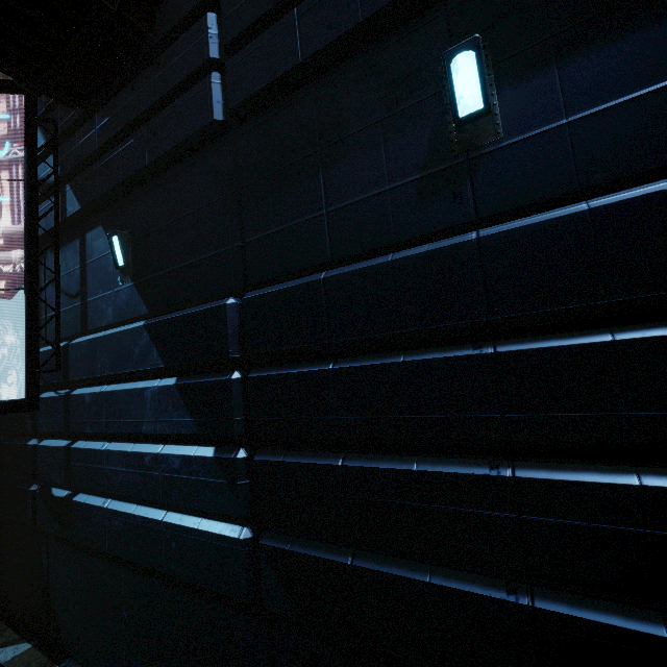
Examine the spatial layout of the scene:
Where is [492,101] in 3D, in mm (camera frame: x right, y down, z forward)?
(1389, -2026, 2914)

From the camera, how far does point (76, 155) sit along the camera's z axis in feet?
21.2

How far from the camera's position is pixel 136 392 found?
201 inches

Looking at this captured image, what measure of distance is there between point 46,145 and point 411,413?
8.83 metres

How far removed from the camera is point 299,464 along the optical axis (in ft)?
11.6

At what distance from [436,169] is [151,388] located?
15.4 ft

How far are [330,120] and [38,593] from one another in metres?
10.5

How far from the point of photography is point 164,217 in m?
5.30

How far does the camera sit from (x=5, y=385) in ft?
25.6

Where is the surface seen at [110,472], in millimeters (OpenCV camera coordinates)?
(-3589, 2244, 5379)

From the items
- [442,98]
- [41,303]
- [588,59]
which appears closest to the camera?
[588,59]

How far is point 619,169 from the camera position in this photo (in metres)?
2.46

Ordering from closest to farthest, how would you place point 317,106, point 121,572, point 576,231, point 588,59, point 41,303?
1. point 576,231
2. point 588,59
3. point 317,106
4. point 121,572
5. point 41,303

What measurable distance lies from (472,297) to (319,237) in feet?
6.08

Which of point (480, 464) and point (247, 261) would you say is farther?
point (247, 261)

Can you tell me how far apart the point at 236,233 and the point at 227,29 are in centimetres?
268

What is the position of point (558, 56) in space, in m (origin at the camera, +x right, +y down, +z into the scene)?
(1.81, -2.23, 2.69)

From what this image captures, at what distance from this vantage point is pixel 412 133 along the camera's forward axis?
10.8 ft

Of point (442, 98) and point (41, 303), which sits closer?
point (442, 98)

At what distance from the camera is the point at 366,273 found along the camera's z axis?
3236 mm

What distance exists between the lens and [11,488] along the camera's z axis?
7379 mm

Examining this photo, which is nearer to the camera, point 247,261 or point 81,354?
point 247,261

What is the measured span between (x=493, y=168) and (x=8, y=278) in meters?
11.3
